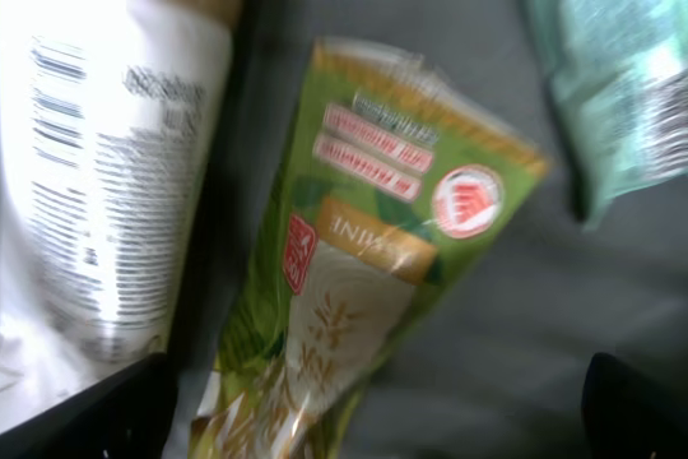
Question: How much should the hand move in the plane normal to the approach direction to point right at the packet at pixel (111, 65)?
Answer: It needs 5.1 cm to the left and 6.6 cm up.

Question: How far forward until the jaws are level with the packet at pixel (111, 65)?
Answer: 1.7 cm along the approach axis.

